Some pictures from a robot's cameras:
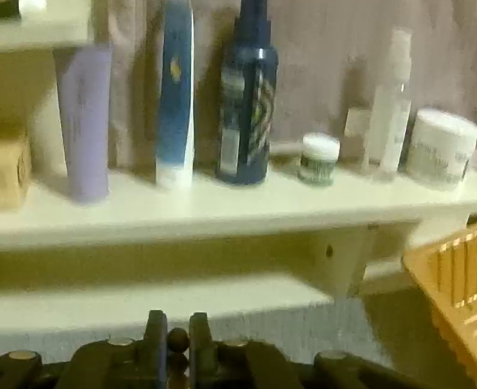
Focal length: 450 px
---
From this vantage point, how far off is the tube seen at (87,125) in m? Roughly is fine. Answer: 0.27m.
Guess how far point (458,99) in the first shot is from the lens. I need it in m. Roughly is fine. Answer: 0.41m.
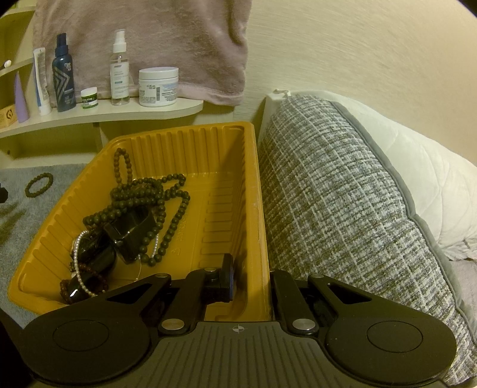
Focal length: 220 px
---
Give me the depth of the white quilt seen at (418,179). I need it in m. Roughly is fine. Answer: 0.29m.
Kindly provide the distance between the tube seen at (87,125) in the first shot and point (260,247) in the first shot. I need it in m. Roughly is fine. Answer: 0.22m.
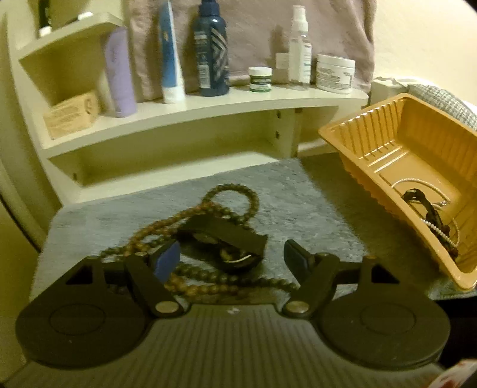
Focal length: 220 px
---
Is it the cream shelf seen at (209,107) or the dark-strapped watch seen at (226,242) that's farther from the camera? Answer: The cream shelf.
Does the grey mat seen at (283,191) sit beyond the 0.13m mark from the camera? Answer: Yes.
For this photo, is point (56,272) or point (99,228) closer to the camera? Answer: Point (56,272).
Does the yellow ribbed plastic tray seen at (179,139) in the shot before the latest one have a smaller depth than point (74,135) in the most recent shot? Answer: No.
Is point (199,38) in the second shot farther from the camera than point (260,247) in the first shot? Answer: No.
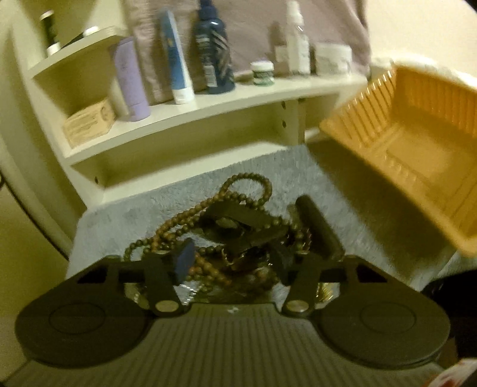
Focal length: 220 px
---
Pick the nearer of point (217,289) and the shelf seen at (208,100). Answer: Point (217,289).
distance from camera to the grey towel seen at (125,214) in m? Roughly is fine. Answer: 0.26m.
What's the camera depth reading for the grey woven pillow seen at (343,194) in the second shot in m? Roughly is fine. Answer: 0.17m.
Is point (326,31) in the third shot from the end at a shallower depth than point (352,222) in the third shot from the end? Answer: No.
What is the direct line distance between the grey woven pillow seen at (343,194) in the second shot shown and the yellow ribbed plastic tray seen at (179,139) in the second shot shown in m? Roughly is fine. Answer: 0.21m.
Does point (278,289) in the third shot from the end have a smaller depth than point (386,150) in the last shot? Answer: Yes.
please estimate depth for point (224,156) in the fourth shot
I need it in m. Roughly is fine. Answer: 0.34m.
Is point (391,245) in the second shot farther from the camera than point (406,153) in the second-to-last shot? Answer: No.
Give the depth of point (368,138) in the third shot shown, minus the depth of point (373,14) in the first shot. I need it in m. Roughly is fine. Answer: -0.07m.
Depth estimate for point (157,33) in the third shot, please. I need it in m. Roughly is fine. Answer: 0.22m.
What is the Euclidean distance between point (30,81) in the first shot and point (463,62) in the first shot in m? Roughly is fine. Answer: 0.39m.
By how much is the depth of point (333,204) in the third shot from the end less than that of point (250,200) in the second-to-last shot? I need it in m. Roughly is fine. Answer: 0.07m.
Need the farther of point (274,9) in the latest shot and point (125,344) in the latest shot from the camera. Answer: Point (274,9) in the latest shot.
